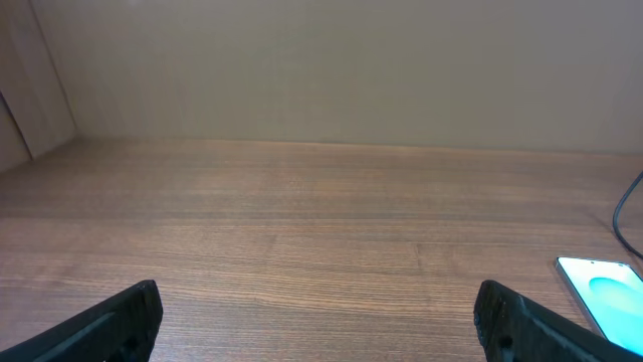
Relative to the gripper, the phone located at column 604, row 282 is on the right.
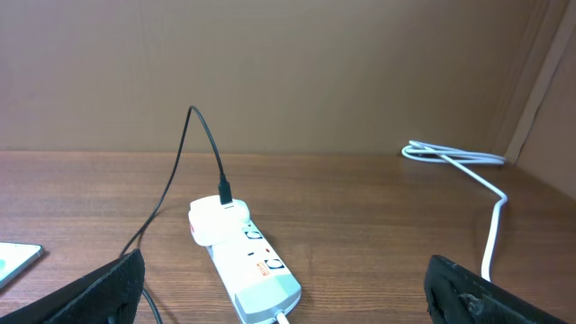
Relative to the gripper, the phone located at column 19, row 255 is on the left.
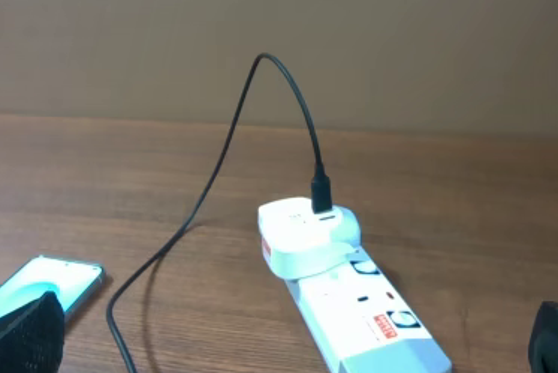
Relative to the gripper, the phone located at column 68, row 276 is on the left.
